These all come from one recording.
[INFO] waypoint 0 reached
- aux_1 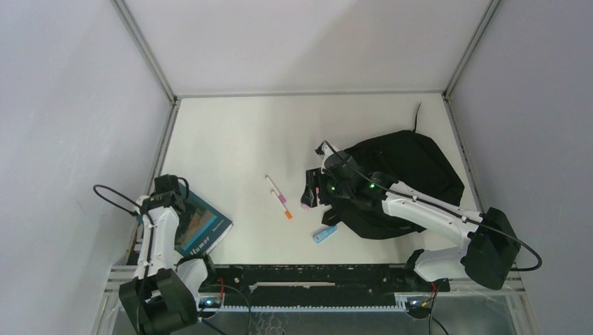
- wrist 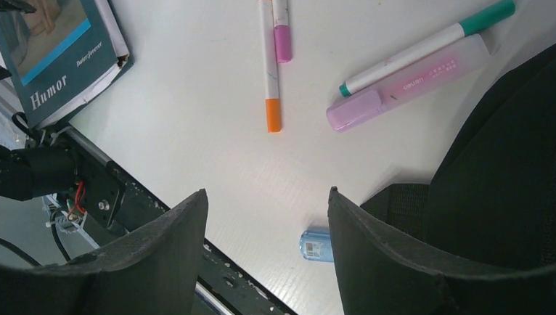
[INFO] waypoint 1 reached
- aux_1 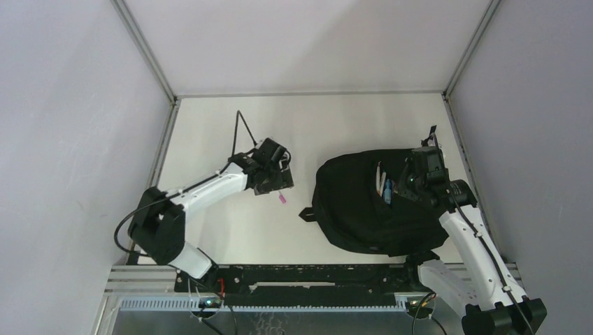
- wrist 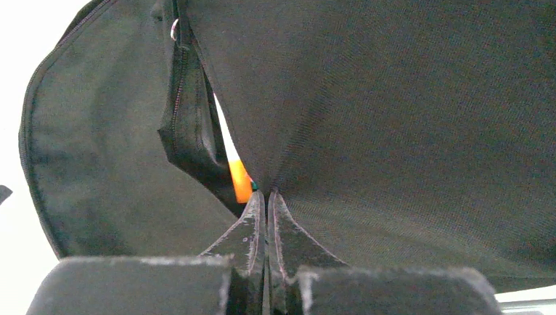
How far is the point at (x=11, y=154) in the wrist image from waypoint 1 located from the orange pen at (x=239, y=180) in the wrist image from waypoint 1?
39.3 centimetres

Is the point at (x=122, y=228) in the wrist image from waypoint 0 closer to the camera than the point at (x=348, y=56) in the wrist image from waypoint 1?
nope

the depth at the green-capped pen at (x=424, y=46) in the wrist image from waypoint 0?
22.9 centimetres

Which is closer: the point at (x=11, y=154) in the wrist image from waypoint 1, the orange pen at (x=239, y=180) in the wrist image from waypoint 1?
the orange pen at (x=239, y=180) in the wrist image from waypoint 1

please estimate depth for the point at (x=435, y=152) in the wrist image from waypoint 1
20.0 centimetres

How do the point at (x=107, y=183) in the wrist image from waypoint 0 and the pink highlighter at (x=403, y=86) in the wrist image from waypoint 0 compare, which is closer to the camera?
the pink highlighter at (x=403, y=86) in the wrist image from waypoint 0

